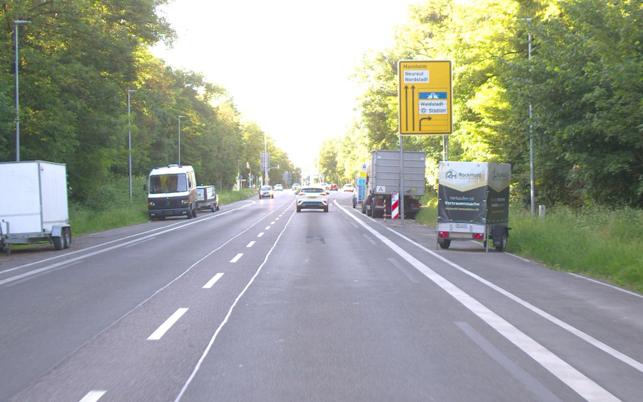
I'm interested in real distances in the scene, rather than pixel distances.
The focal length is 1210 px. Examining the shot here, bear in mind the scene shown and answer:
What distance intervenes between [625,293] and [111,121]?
54.2 metres

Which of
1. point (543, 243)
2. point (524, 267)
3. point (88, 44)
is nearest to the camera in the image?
point (524, 267)

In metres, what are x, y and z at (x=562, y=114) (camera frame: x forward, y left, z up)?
(41.76, -8.30, 2.96)

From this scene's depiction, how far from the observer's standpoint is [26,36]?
60356 millimetres

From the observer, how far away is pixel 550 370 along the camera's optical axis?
10.3 m

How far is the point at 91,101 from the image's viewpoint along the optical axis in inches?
2462

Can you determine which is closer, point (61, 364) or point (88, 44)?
point (61, 364)

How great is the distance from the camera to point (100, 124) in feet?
208

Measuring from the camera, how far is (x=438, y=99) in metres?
47.0

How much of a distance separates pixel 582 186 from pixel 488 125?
21983 millimetres

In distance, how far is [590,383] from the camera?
9687mm

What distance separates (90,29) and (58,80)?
5269mm

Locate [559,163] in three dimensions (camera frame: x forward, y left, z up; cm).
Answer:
(4982, -978, 155)

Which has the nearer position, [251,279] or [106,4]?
[251,279]

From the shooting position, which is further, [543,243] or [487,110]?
[487,110]

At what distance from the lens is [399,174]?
184 feet

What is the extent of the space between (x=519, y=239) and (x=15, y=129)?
78.7 feet

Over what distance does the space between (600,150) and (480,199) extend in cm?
1678

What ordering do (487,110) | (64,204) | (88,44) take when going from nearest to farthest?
(64,204) → (487,110) → (88,44)

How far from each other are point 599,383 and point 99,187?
2607 inches

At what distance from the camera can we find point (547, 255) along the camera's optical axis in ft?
86.4

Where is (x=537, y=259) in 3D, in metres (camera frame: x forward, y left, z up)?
(27.07, -4.83, -1.30)

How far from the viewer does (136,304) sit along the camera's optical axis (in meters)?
15.8
